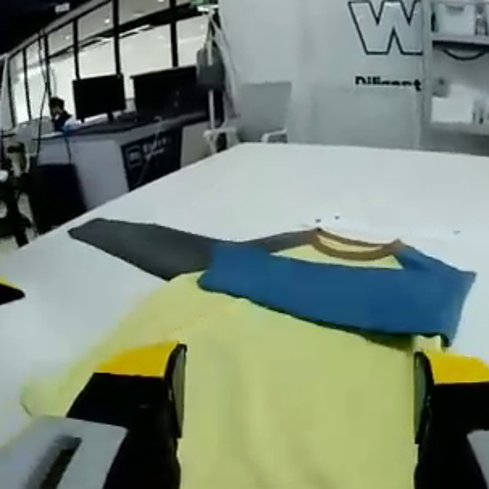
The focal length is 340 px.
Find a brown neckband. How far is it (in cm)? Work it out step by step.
Location: (373, 250)
Edge pixels: (310, 241), (393, 253)
Span in pixels = sqrt((393 - 310)**2 + (253 - 241)**2) = 84 px
Physical span ~ 11.8 cm
Distance from the camera = focal length * physical span / span in pixels = 340 * 11.8 / 84 = 47.8 cm
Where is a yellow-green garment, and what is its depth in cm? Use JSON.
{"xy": [299, 446], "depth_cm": 19.3}
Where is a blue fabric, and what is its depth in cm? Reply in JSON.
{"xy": [417, 299], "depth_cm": 33.4}
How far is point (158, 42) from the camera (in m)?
3.592
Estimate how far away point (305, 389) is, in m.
0.244
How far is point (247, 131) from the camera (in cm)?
252.2
